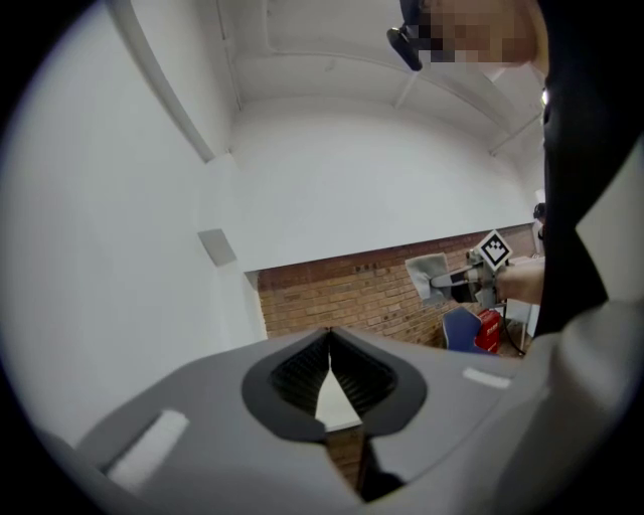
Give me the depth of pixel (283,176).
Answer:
around 94.9 centimetres
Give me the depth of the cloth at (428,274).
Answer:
around 32.8 centimetres
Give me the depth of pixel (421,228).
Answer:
around 103.0 centimetres
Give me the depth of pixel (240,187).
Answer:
around 90.2 centimetres
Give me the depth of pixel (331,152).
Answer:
around 102.1 centimetres
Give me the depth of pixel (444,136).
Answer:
around 127.2 centimetres
